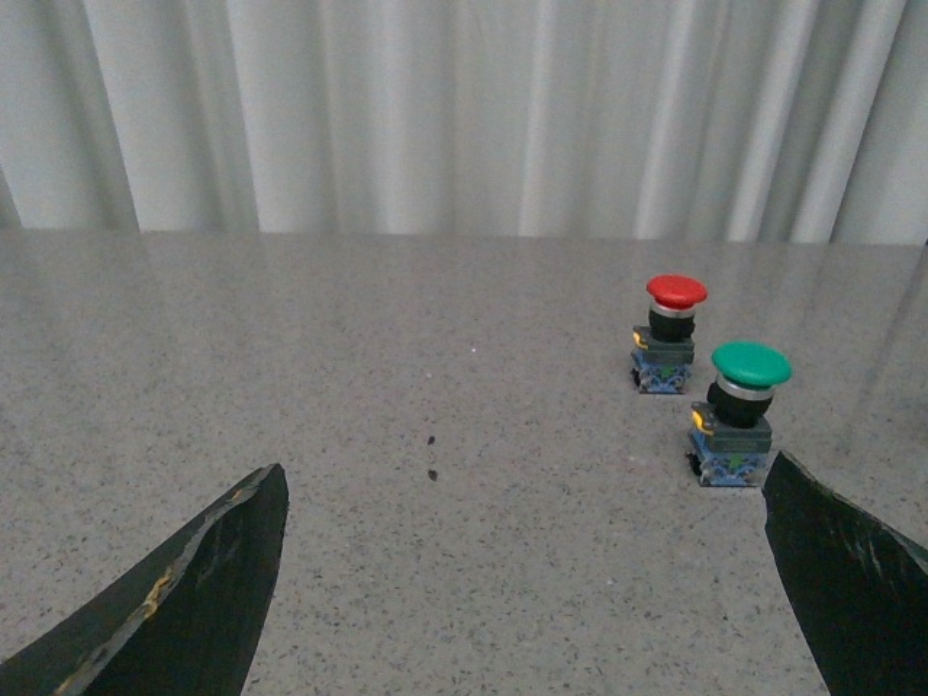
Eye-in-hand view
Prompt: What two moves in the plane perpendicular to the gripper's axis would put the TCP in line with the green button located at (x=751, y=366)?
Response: Right 137 mm and down 80 mm.

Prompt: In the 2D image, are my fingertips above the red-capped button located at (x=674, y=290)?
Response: No.

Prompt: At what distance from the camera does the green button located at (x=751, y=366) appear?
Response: 290 mm.

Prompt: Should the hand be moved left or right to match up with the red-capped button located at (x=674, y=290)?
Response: Right.

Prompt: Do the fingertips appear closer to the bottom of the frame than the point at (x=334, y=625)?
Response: No.

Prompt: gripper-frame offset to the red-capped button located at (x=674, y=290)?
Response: Right 126 mm, down 78 mm and forward 262 mm.

